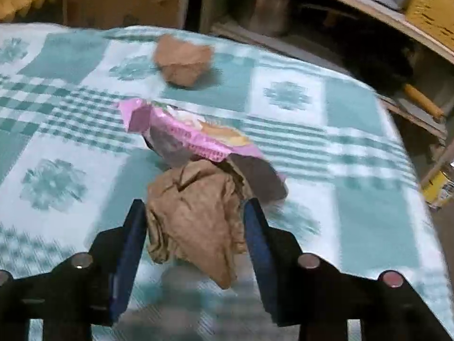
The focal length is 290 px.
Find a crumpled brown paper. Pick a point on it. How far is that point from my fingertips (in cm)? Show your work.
Where the fingertips would meet: at (196, 209), depth: about 12.9 cm
Crumpled brown paper: at (193, 212), depth: about 10.6 cm
Ahead = object depth - fingertip depth = 10.6 - 12.9 = -2.3 cm
Right of the fingertips: about -0.1 cm
Down from the fingertips: about -0.6 cm
Total distance = sqrt(ahead^2 + right^2 + down^2) = sqrt((-2.3)^2 + (-0.1)^2 + (-0.6)^2) = 2.4 cm
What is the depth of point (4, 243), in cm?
14.4
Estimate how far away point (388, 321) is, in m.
0.045
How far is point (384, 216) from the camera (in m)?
0.192
